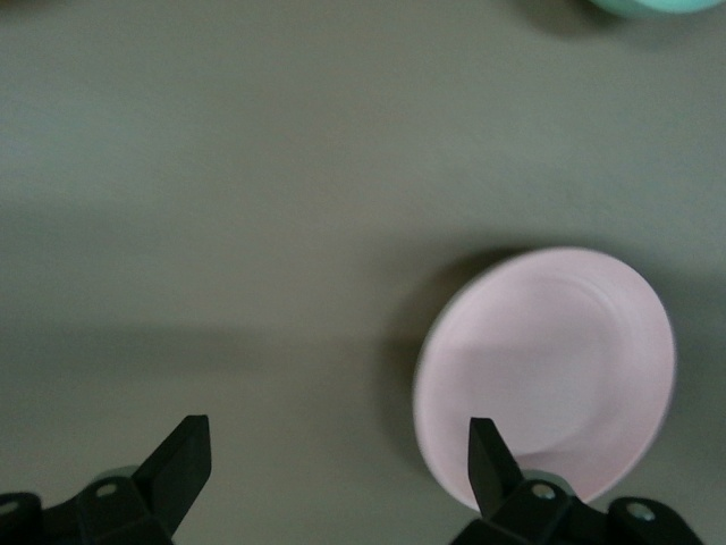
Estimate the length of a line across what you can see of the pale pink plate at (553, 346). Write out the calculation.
Actual span ≈ 18.0 cm
Edges: (414, 385), (674, 367)
Apparent span = sqrt((674 - 414)^2 + (385 - 367)^2) = 261 px
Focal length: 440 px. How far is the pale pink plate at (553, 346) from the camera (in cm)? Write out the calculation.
Depth = focal length * actual span / apparent span = 440 * 18.0 / 261 = 30.3 cm
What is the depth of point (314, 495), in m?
0.328
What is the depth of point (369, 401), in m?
0.322
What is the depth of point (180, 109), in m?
0.269
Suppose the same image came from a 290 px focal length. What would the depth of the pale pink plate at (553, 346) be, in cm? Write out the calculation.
Depth = focal length * actual span / apparent span = 290 * 18.0 / 261 = 20.0 cm
